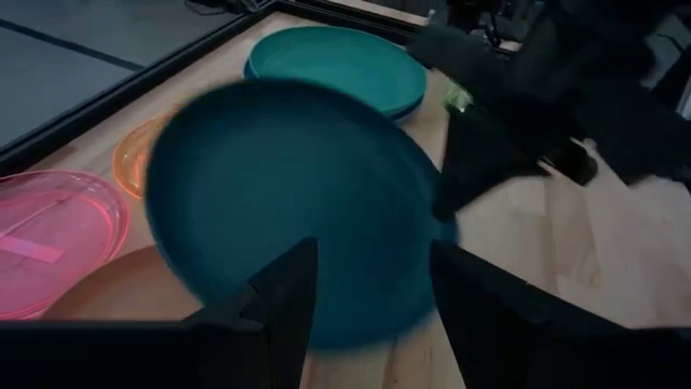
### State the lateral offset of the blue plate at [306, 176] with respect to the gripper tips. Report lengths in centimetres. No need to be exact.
Left 4 centimetres.

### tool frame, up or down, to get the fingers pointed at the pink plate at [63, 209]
Down.

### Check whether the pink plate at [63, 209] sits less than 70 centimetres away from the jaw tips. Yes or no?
Yes.

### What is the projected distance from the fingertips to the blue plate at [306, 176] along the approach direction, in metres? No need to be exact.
About 0.14 metres.

